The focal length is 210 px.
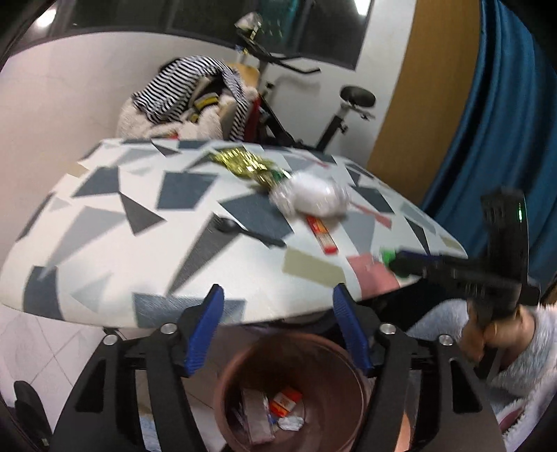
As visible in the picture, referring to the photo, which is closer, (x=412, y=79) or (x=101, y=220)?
(x=101, y=220)

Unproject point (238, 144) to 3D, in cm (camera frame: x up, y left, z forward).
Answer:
(27.6, 12.1, 63.2)

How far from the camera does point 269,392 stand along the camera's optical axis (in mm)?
417

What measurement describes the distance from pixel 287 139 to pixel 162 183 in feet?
2.684

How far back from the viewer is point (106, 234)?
22.1 centimetres

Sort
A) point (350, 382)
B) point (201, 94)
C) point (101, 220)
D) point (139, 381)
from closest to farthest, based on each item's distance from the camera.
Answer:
point (101, 220) → point (350, 382) → point (139, 381) → point (201, 94)

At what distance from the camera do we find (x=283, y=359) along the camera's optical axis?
38.4 centimetres

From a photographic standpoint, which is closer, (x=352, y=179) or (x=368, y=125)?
(x=352, y=179)

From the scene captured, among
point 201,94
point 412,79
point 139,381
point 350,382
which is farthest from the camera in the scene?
point 201,94

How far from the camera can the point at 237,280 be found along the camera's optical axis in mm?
228

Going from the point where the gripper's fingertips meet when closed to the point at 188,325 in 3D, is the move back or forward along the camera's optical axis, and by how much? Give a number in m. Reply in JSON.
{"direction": "back", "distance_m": 0.054}

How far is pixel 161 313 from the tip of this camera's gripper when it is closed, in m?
0.127

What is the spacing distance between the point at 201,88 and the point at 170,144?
1.314 feet

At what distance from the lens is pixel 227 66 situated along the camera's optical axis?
30.36 inches

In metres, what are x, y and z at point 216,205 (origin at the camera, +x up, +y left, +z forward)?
(0.042, 0.097, 0.331)

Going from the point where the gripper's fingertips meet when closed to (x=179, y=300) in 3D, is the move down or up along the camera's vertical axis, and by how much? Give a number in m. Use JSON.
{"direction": "down", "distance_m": 0.034}

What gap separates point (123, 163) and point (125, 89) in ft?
2.462

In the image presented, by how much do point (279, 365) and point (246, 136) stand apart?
101.5 cm

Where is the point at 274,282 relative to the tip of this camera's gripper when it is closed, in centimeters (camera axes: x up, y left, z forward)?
(-2.3, 0.2, 10.6)

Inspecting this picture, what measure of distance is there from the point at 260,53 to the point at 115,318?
3.950 feet

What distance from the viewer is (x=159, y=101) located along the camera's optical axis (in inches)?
27.79

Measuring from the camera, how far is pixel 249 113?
90.6 cm

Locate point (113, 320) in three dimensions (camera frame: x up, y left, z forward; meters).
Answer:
(-0.088, 0.161, 0.151)

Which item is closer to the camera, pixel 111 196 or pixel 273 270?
pixel 273 270

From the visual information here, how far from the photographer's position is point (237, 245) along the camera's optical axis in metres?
0.269

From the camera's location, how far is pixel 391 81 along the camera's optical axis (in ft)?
3.133

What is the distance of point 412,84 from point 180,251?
0.909 m
